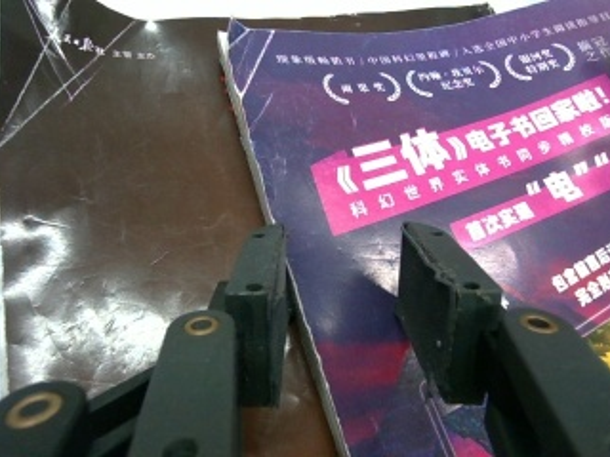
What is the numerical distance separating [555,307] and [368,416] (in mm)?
59

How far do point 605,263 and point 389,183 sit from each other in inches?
2.64

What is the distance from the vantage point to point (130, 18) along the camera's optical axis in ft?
0.489

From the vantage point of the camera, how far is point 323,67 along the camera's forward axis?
14.2 cm

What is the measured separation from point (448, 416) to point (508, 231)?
0.188 feet

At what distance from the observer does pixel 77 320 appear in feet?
0.328

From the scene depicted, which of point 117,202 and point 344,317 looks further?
point 117,202

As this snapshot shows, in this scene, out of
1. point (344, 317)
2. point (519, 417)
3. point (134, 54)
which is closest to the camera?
point (519, 417)

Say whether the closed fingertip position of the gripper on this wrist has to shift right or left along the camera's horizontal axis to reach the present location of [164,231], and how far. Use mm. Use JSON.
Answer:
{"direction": "left", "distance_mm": 50}

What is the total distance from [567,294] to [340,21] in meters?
0.137

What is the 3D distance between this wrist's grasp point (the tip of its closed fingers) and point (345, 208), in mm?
14

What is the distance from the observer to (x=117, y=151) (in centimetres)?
12.4

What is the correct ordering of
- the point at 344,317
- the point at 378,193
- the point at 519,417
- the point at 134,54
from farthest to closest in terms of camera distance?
the point at 134,54 → the point at 378,193 → the point at 344,317 → the point at 519,417

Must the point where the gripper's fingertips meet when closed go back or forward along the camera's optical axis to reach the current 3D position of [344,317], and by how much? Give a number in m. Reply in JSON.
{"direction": "back", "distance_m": 0.019}

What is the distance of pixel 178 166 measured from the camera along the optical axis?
0.416 ft

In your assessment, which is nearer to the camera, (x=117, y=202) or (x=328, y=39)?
(x=117, y=202)

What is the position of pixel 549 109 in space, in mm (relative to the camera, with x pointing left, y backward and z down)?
(-95, -159, -46)

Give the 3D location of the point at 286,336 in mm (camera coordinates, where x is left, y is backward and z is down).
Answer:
(4, -85, 22)

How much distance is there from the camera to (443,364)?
2.90 inches

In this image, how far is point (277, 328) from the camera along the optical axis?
0.076m

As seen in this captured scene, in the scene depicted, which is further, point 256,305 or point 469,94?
point 469,94

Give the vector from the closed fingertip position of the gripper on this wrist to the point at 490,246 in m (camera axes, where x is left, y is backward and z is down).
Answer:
(-0.040, 0.000, -0.003)

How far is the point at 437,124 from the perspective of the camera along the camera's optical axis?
0.464ft

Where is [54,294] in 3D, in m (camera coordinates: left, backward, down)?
(0.061, -0.101, 0.016)

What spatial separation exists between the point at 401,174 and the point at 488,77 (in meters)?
0.074

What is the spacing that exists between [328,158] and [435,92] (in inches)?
2.46

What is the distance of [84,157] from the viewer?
0.119 m
